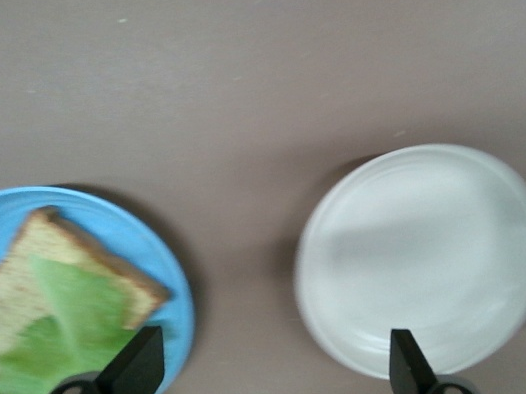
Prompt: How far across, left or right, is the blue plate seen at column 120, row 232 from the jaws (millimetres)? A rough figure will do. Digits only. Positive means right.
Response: -127

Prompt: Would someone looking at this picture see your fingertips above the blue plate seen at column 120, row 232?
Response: no

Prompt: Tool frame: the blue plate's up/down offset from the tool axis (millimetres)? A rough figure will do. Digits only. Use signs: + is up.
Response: 18

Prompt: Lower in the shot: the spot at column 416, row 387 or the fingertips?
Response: the spot at column 416, row 387

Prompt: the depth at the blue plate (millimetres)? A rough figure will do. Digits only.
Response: 289

